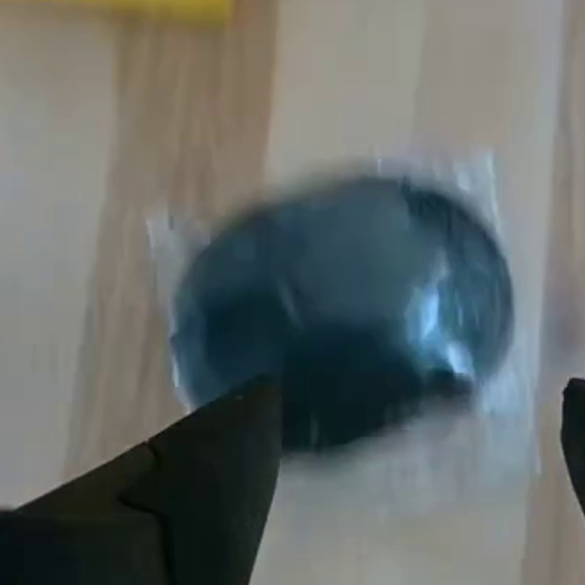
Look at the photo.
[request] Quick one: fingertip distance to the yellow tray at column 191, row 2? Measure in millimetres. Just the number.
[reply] 144
